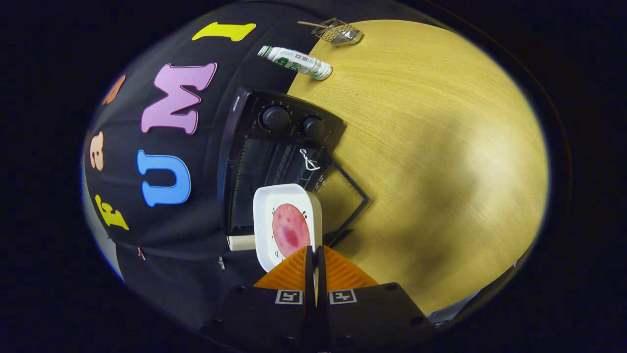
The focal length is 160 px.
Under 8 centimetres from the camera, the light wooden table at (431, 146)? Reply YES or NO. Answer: NO
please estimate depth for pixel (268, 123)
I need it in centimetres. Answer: Estimated at 19.7 centimetres.
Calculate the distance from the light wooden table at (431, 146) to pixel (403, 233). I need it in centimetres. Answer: 14.5 centimetres or so.
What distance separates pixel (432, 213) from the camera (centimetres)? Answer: Maybe 16.9 centimetres.
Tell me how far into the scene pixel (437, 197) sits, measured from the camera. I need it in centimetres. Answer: Pixel (437, 197) sits about 16.6 centimetres away.
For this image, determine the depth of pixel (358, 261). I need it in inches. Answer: 10.4 inches.
